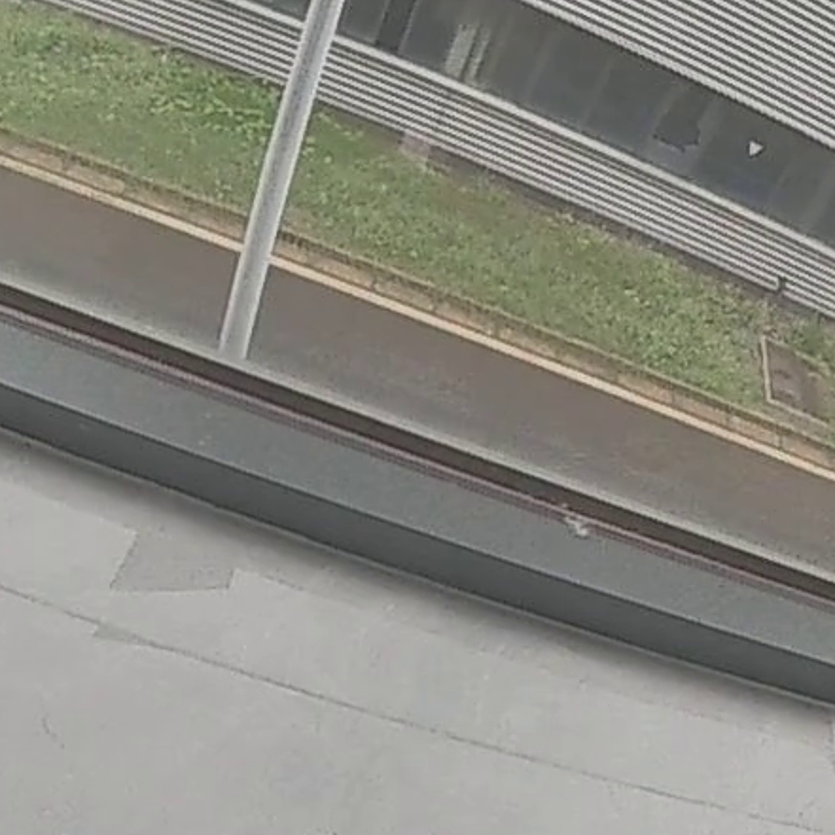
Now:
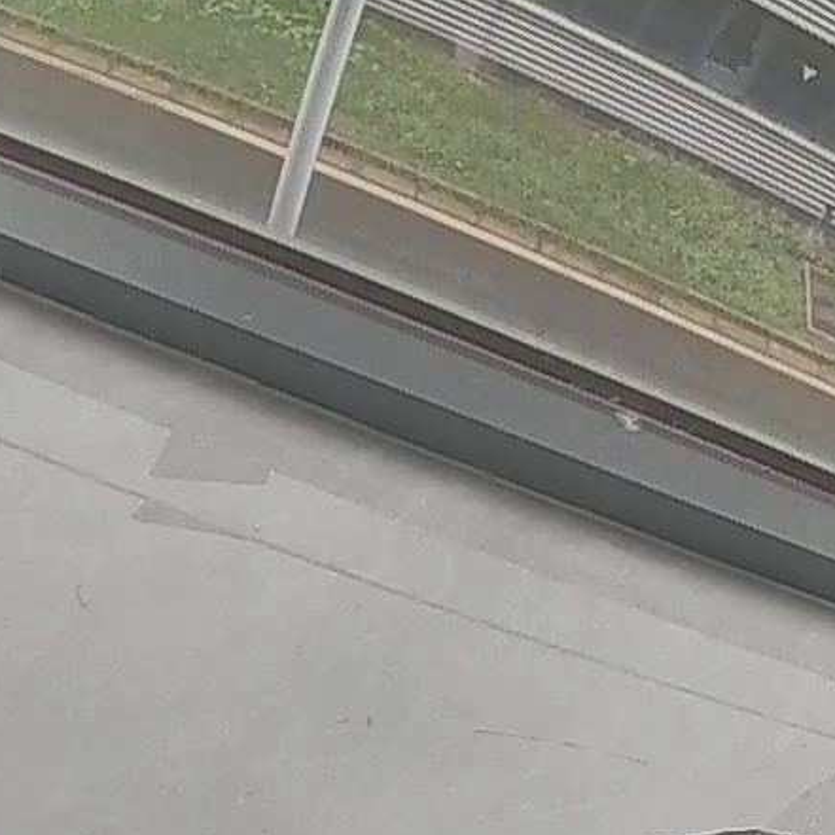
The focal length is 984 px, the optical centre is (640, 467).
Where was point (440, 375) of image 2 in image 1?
[400, 467]
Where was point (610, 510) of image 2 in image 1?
[576, 593]
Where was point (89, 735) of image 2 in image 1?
out of view
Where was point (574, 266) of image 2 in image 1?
[529, 352]
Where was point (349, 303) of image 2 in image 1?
[306, 398]
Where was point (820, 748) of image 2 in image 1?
[799, 821]
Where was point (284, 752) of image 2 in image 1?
out of view
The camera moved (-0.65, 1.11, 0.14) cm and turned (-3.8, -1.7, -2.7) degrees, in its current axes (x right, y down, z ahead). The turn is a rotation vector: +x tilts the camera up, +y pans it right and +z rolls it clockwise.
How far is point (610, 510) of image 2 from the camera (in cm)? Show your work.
Same point in image 1: (576, 593)
Lens distortion: small
Corrected for the turn = (576, 593) rotated by (3.8, 1.7, 2.7) degrees = (601, 525)
Disparity in y = 525 − 510 = 15 px
Pixels from centre = 525 − 467 = 58 px
Depth = (focal length × move down − pixels from centre × move ahead) / disparity = (984 × 1.11 − 58 × 0.14) / 15 = (1092.24 − 8.12) / 15 = 1084.12 / 15 = 72.3 cm
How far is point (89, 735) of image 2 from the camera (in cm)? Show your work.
Same point in image 1: out of view, so can't triangulate
Depth by eye ≈ 45.8 cm
